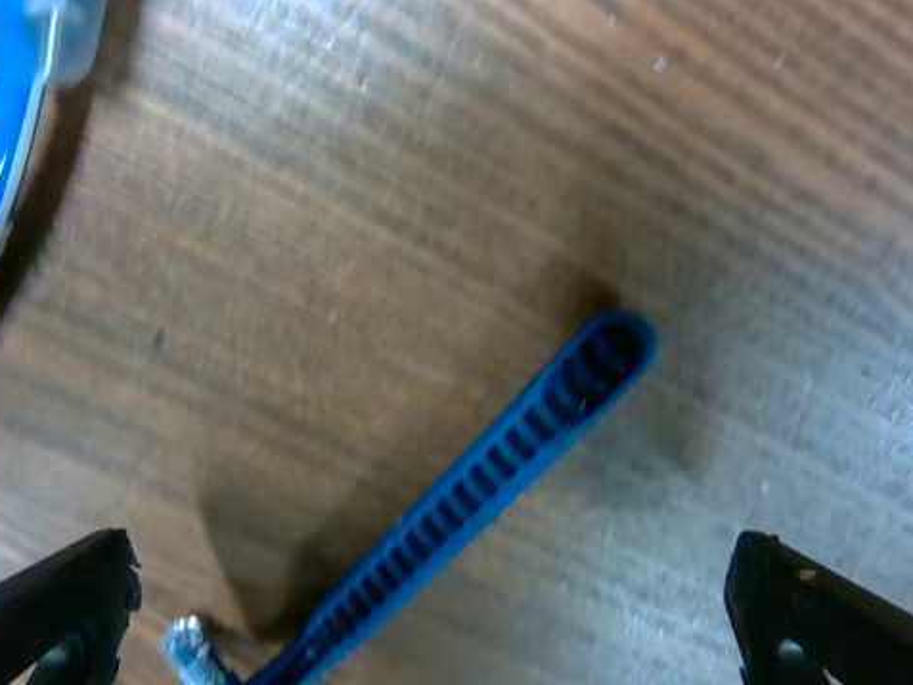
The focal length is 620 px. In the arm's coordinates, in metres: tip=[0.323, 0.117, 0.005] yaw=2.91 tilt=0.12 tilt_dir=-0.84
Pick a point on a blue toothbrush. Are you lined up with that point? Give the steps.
Blue toothbrush: pixel (14, 35)
Spot straight below the gripper: (433, 528)
Offset right in the image ≈ -0.054 m
Offset up in the image ≈ 0.073 m
Image right, in the arm's axes = (cos(yaw), sin(yaw)) = (cos(2.91), sin(2.91)) = (-0.973, 0.230)
Image up, in the arm's axes = (-sin(yaw), cos(yaw)) = (-0.230, -0.973)
Move = offset right × image right + offset up × image up = -0.054 × (-0.973, 0.230) + 0.073 × (-0.230, -0.973) = (0.036, -0.083) m
Target = tip + move = (0.323, 0.117) + (0.036, -0.083) = (0.359, 0.034) m
Distance to move = √(0.036² + (-0.083)²) = 0.090 m
Lined up (within 0.02 m)? 0.090 ≥ 0.02, so no
